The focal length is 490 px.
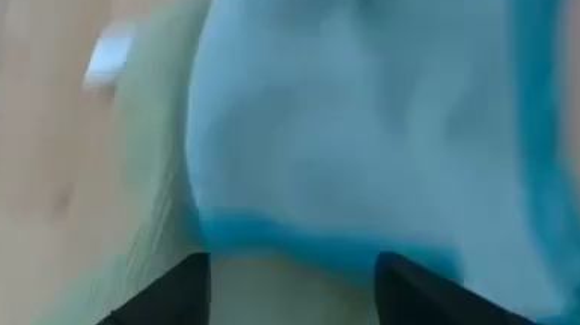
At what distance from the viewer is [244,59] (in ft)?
0.673

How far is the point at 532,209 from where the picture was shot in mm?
188

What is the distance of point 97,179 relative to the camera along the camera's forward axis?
0.217m

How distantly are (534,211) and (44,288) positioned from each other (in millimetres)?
203

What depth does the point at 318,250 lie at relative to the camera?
0.615 ft

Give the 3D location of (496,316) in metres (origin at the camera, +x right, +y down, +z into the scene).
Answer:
(0.031, 0.023, 0.075)

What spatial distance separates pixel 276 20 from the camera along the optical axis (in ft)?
0.696

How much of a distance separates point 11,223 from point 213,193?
103 millimetres

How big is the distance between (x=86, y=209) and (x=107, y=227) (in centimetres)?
1.4

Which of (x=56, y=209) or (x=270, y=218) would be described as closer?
(x=270, y=218)

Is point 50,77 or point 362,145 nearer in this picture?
point 362,145

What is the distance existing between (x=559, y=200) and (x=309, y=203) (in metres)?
0.092

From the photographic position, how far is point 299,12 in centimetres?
21.4

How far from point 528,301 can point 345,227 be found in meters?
0.068

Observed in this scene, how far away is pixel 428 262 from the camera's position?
0.182m

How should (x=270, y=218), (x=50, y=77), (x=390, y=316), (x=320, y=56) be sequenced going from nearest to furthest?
(x=390, y=316) < (x=270, y=218) < (x=320, y=56) < (x=50, y=77)

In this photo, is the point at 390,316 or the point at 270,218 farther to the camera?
the point at 270,218

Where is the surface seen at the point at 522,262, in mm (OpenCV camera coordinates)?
(84, 37, 181)

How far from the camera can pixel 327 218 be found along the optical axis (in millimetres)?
189

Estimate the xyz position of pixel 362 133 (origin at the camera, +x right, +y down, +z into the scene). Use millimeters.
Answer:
(28, -12, 200)

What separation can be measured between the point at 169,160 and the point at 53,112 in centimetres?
6.8

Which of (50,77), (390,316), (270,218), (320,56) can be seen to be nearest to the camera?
(390,316)

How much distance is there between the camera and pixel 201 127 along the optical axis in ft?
0.648
